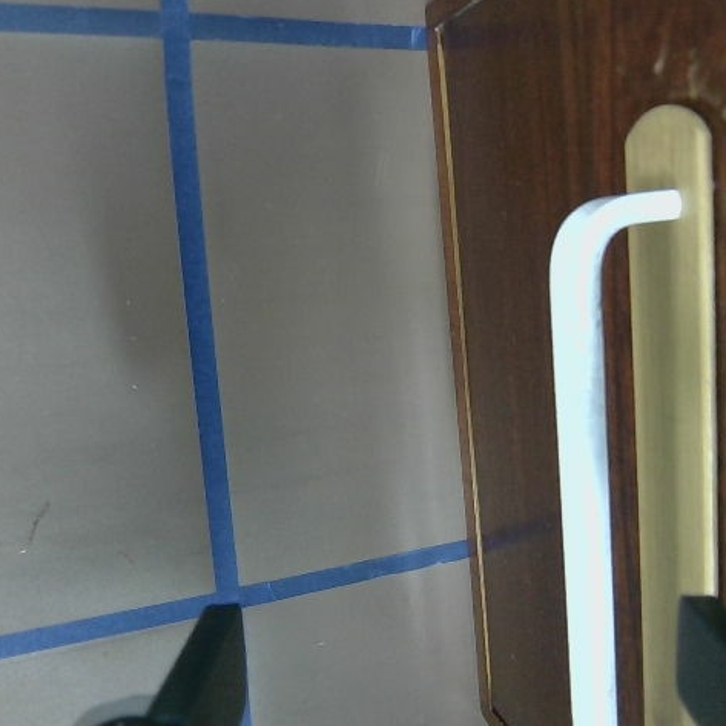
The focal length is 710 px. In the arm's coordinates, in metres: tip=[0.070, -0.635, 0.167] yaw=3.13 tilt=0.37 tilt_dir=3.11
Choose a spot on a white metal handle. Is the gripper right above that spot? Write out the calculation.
White metal handle: pixel (585, 234)
Spot straight below the gripper: (295, 449)
Error right in the picture ≈ 0.040 m
Error up in the picture ≈ 0.085 m
Picture right, in the arm's axes = (cos(yaw), sin(yaw)) = (cos(3.13), sin(3.13)) = (-1.000, 0.012)
Picture up, in the arm's axes = (-sin(yaw), cos(yaw)) = (-0.012, -1.000)
Move = error right × picture right + error up × picture up = 0.040 × (-1.000, 0.012) + 0.085 × (-0.012, -1.000) = (-0.041, -0.085) m
Target = tip + move = (0.070, -0.635) + (-0.041, -0.085) = (0.029, -0.720) m
Distance to move = √((-0.041)² + (-0.085)²) = 0.094 m
Lined up (within 0.02 m)? 0.094 ≥ 0.02, so no
